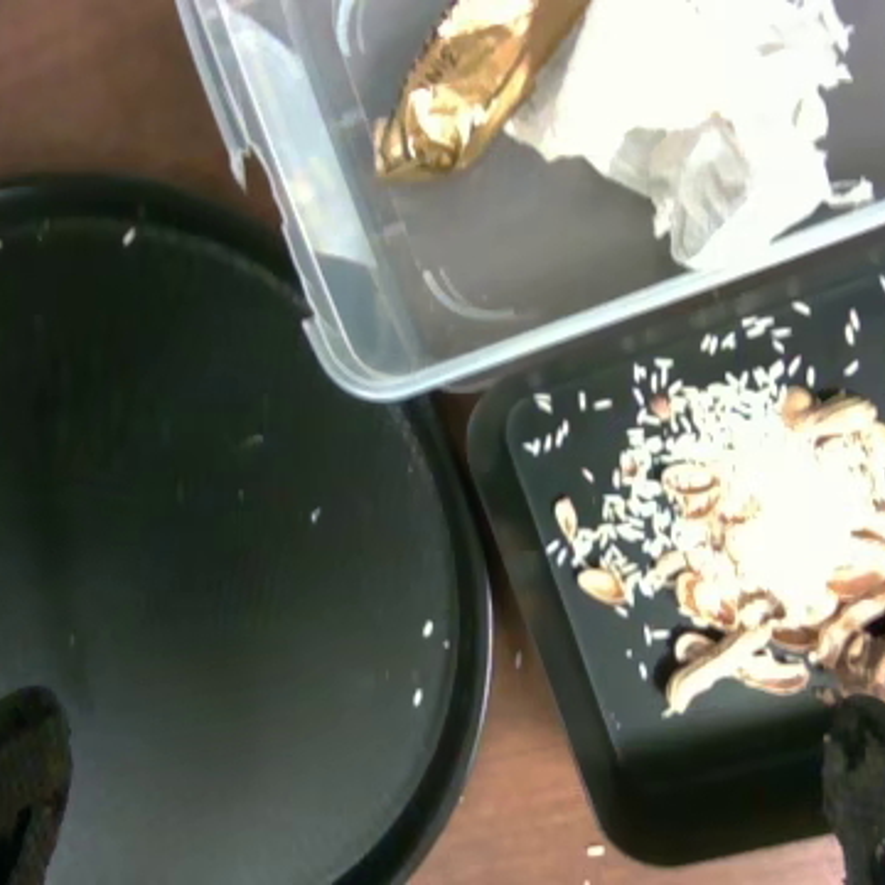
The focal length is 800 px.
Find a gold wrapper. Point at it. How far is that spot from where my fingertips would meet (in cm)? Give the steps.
Where the fingertips would meet: pixel (441, 733), depth ≈ 9.5 cm
Gold wrapper: pixel (490, 47), depth ≈ 28.0 cm
Ahead = object depth − fingertip depth = 28.0 − 9.5 = 18.5 cm
Right of the fingertips ≈ 1.7 cm
Down from the fingertips ≈ -17.3 cm
Straight-line distance = √(ahead² + right² + down²) = √(18.5² + 1.7² + (-17.3)²) = 25.4 cm
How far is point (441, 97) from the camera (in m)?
0.28
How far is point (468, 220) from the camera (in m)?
0.31
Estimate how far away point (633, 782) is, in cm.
31.9
